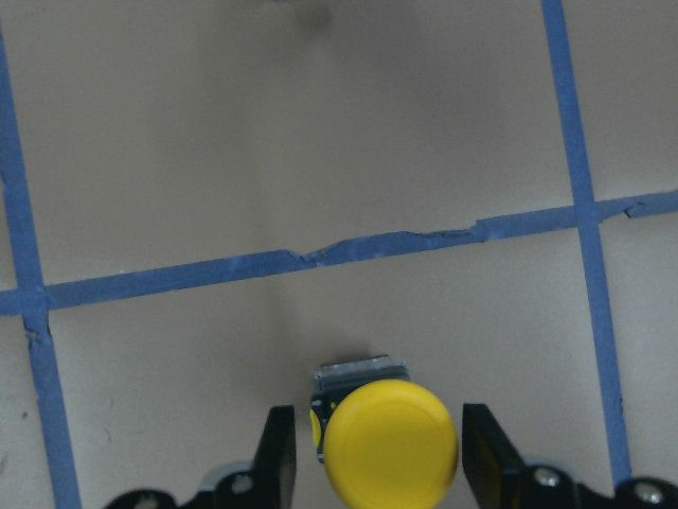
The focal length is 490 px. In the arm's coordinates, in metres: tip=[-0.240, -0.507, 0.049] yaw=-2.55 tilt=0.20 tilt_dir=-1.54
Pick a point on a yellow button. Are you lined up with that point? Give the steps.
Yellow button: pixel (392, 445)
Where the gripper would land: (377, 432)
Offset right in the picture: about -0.001 m
Offset up in the picture: about 0.003 m
Picture right, in the arm's axes = (cos(yaw), sin(yaw)) = (cos(-2.55), sin(-2.55)) = (-0.830, -0.558)
Picture up, in the arm's axes = (-sin(yaw), cos(yaw)) = (0.558, -0.830)
Move = offset right * picture right + offset up * picture up = -0.001 * (-0.830, -0.558) + 0.003 * (0.558, -0.830) = (0.003, -0.002) m
Goal = tip + move = (-0.240, -0.507) + (0.003, -0.002) = (-0.237, -0.509) m
Distance to move = sqrt(0.003^2 + (-0.002)^2) = 0.004 m
Lined up (within 0.02 m)? 0.004 < 0.02, so yes
